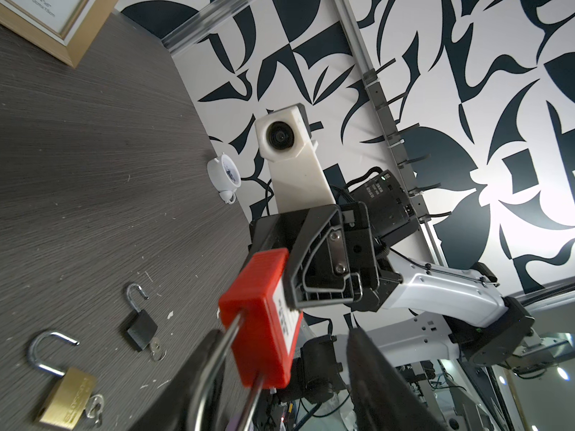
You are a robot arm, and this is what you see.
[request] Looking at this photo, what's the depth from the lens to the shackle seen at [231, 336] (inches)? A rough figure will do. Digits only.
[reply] 3
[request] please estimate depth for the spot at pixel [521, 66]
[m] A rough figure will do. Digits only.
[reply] 0.57
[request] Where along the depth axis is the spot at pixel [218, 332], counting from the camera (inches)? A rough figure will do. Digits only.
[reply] 3
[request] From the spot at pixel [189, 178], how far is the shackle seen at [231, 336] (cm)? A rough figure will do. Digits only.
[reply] 46
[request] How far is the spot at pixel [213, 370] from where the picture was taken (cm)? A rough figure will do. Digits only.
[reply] 7
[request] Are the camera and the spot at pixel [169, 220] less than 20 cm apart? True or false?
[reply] False
